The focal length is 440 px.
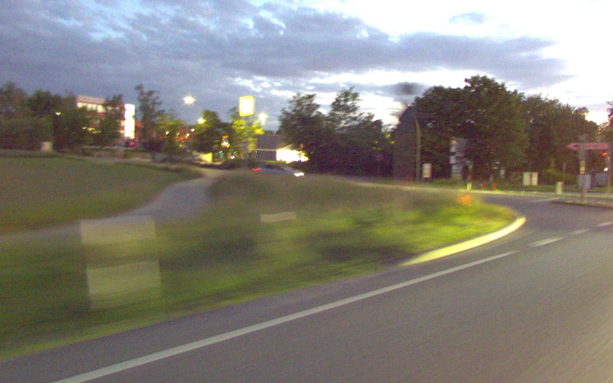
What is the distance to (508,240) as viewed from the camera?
10.3 meters

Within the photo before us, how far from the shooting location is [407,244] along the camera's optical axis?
8173 mm

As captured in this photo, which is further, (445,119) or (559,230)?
(445,119)

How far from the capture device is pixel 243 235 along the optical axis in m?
8.73

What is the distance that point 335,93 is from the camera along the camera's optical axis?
6493 centimetres

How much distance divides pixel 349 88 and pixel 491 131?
2288 cm

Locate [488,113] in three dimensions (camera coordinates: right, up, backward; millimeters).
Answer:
(20684, 8568, -50231)

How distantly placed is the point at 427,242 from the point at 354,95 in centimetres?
5959

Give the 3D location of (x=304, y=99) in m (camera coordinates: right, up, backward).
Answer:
(-0.39, 12.86, -62.79)

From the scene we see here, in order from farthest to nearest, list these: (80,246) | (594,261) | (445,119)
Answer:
(445,119) > (594,261) > (80,246)

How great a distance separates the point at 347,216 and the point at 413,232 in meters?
2.66

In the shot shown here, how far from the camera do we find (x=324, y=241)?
8880mm

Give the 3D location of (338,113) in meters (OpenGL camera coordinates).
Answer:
(4.81, 11.49, -66.36)

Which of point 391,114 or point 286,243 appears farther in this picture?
point 391,114

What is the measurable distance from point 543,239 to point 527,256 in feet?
8.63

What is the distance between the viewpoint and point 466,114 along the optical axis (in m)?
51.8

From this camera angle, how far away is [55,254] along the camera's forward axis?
6.60 m

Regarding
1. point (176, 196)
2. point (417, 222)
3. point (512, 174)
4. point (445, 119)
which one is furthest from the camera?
point (512, 174)

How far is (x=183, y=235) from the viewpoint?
25.8ft

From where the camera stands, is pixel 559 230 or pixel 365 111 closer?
pixel 559 230

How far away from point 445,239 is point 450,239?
0.68 ft

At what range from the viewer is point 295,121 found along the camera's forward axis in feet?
204

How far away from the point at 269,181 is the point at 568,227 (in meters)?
15.6
